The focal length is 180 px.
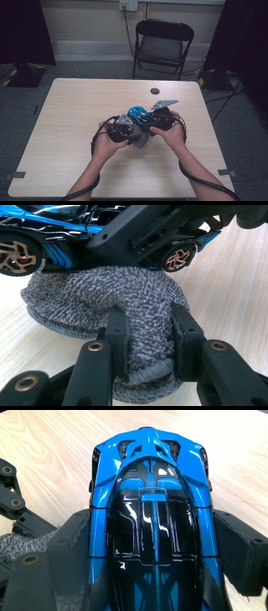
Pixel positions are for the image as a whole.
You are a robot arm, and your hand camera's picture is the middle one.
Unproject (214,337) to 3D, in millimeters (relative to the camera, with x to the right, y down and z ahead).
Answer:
(86, 34, 196)

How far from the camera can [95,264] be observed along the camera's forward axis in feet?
0.312

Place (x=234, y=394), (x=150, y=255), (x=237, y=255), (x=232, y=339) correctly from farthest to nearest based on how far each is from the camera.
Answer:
1. (x=237, y=255)
2. (x=232, y=339)
3. (x=150, y=255)
4. (x=234, y=394)

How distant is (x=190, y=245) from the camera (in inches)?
4.30

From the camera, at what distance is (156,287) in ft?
0.298

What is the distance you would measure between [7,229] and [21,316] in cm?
12.9

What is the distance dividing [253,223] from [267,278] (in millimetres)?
143

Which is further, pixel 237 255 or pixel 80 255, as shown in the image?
pixel 237 255

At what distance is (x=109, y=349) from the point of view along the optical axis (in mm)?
68

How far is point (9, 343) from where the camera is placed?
0.162m

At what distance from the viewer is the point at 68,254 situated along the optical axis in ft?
0.277

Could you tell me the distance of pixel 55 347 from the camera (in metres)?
0.166

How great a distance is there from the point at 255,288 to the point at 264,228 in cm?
16.5

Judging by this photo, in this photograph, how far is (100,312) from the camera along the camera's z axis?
96mm

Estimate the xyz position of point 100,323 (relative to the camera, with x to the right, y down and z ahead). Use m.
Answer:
(-0.018, 0.009, 0.097)

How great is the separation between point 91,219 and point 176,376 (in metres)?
0.081

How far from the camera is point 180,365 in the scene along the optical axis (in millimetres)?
77

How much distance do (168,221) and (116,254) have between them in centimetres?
2.6

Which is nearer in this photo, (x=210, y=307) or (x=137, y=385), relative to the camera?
(x=137, y=385)

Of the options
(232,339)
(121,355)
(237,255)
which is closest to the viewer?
(121,355)

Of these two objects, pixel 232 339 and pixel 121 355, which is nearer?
pixel 121 355

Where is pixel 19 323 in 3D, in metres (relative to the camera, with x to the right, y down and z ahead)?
(-0.111, 0.017, 0.173)
